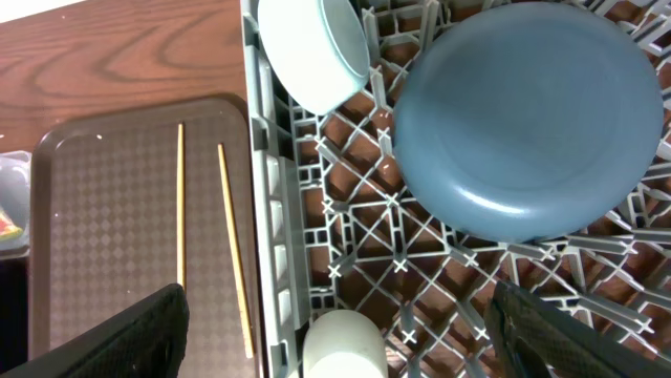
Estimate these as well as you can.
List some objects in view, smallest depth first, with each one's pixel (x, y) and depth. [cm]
blue plate: [522, 122], 24.3 cm
white cup: [342, 343], 24.6 cm
white bowl: [318, 49], 25.6 cm
metal dish rack: [338, 225], 35.5 cm
wooden chopstick: [234, 248], 38.3 cm
brown tray: [103, 240], 42.0 cm

